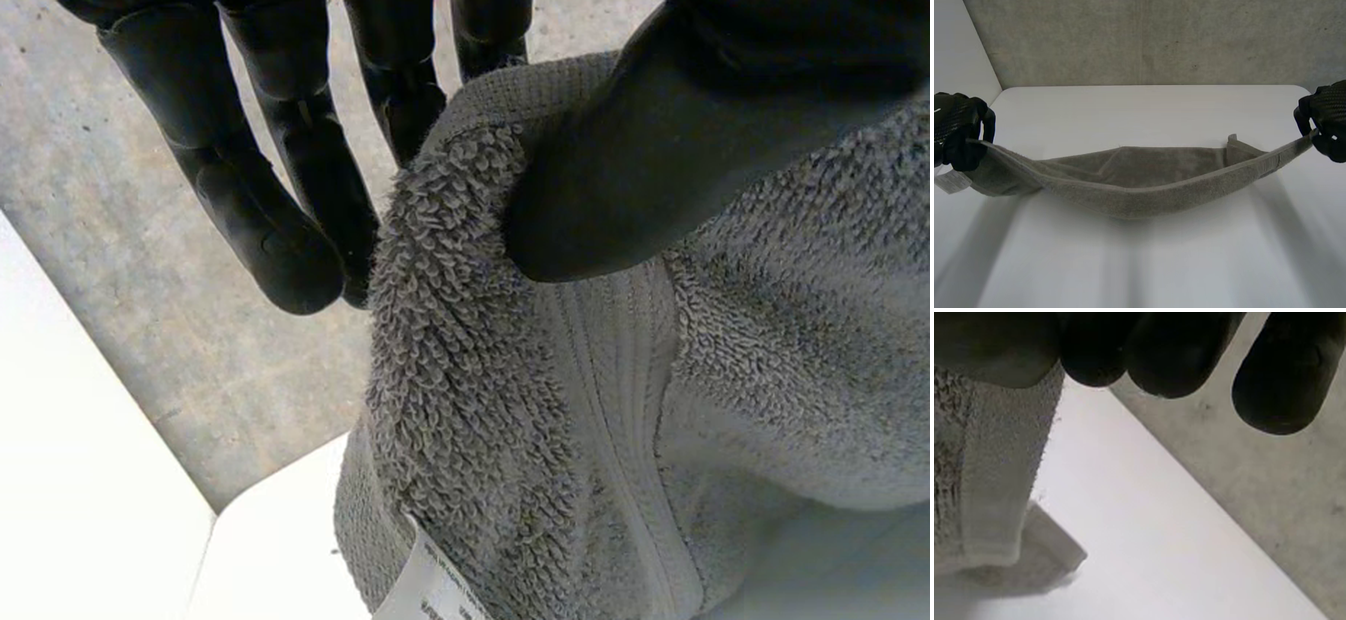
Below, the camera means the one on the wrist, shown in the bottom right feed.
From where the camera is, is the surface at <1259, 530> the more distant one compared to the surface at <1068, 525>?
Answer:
yes
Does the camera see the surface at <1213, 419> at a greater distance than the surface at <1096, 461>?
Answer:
yes
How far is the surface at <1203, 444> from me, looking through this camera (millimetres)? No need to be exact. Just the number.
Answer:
790
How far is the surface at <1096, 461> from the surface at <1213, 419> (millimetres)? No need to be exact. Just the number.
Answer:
198
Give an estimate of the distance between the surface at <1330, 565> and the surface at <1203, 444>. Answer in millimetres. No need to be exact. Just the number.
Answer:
214
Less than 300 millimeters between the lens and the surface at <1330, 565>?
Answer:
no
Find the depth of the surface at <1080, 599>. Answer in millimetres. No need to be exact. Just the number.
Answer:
468
